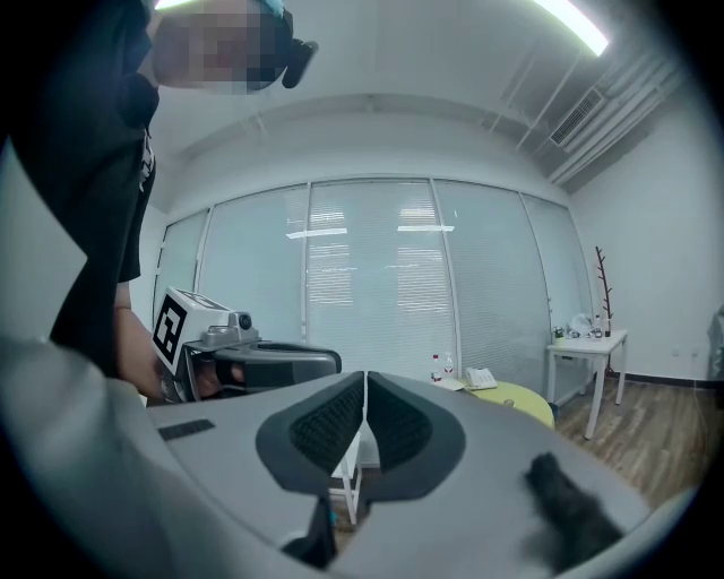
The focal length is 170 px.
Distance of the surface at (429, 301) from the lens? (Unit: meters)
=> The surface at (429, 301) sits about 1.184 meters away.
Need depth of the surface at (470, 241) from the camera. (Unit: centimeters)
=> Maybe 125.0 centimeters.
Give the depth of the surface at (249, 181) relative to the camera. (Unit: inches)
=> 54.2 inches, roughly.
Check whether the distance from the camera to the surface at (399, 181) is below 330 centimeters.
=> yes
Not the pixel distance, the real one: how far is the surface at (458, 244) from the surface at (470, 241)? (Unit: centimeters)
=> Best guess: 11.9 centimeters.
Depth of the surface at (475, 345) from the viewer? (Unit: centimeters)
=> 112.4 centimeters.
